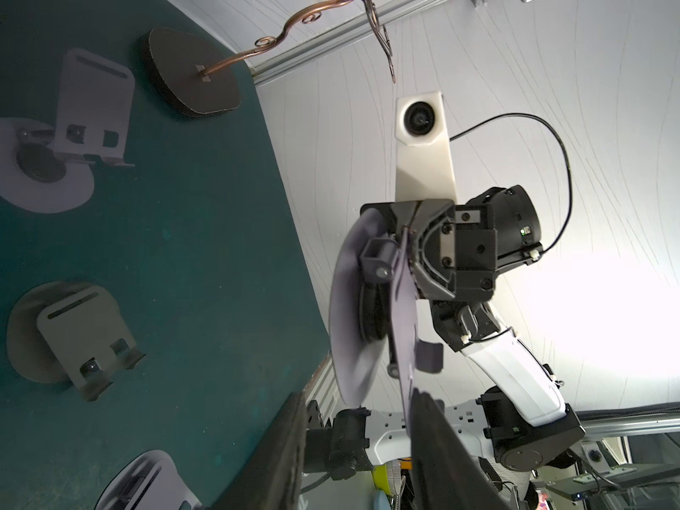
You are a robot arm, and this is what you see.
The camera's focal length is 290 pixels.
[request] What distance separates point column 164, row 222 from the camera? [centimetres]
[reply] 39.3 centimetres
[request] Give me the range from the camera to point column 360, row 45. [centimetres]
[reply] 68.6 centimetres
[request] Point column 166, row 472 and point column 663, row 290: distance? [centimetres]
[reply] 95.0 centimetres
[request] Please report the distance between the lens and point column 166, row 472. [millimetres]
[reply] 313 millimetres
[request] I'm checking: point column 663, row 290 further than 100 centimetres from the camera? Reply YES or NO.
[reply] NO
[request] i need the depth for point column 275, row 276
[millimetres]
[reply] 608 millimetres
